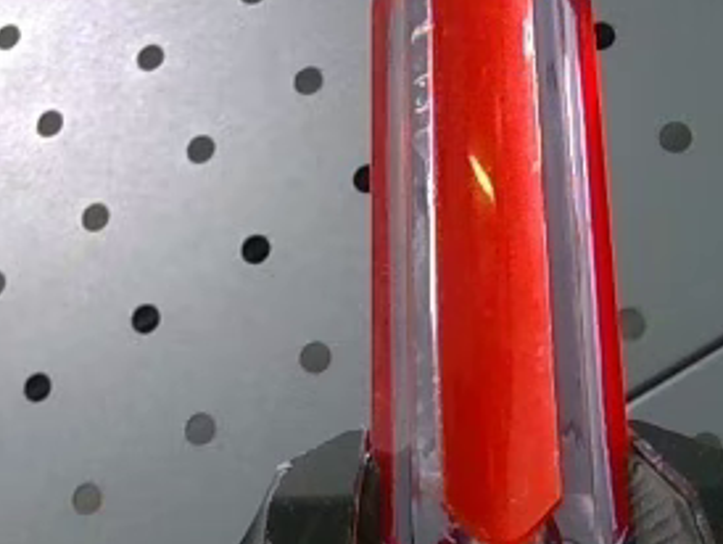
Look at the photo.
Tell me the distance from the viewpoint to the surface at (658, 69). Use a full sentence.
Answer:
The camera's distance to the surface at (658, 69) comes out to 18.9 cm.
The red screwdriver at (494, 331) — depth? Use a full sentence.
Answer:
From the viewpoint of this photo, the red screwdriver at (494, 331) is 9.3 cm away.
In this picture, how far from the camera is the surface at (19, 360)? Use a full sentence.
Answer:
In camera coordinates, the surface at (19, 360) has a depth of 20.3 cm.
